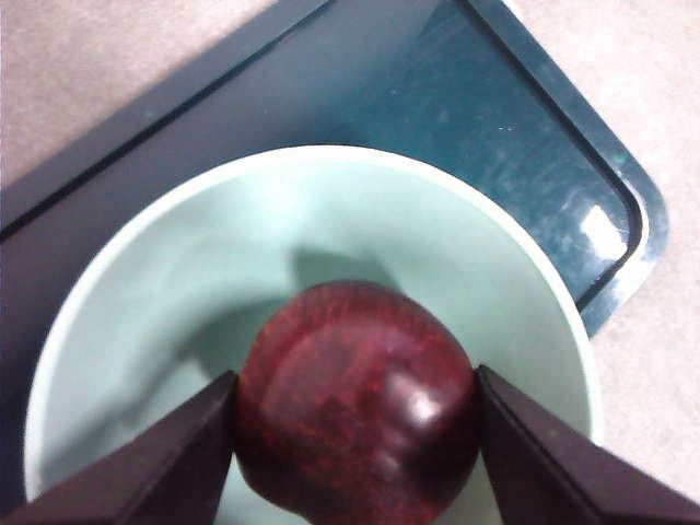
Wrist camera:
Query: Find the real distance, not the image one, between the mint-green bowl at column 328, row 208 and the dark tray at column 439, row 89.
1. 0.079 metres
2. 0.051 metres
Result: 1.
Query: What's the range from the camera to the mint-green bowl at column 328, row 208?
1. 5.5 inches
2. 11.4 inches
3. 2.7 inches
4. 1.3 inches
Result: 1.
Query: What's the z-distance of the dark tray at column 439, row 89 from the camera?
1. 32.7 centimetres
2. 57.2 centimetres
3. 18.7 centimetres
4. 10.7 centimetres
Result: 3.
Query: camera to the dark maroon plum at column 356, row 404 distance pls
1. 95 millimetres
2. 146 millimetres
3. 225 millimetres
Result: 1.
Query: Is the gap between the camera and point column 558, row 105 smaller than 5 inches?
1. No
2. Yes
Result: 1.
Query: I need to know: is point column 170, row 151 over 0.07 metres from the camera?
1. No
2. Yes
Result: 2.
